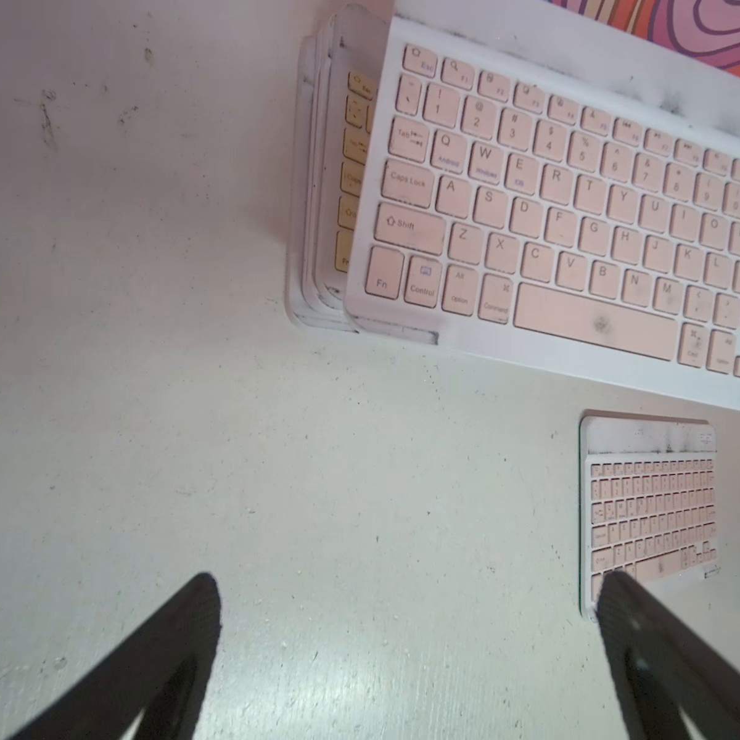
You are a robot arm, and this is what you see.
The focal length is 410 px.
The left-right offset of the white keyboard at (x=576, y=235) with respect to the end effector is 0.075 meters to the right.
For the arm to point straight at the white keyboard at (x=576, y=235), its up/down shift in the gripper's own frame is 0.053 meters up.
The forward offset of the white keyboard at (x=576, y=235) from the gripper's fingertips along the approach axis is 0.126 meters.
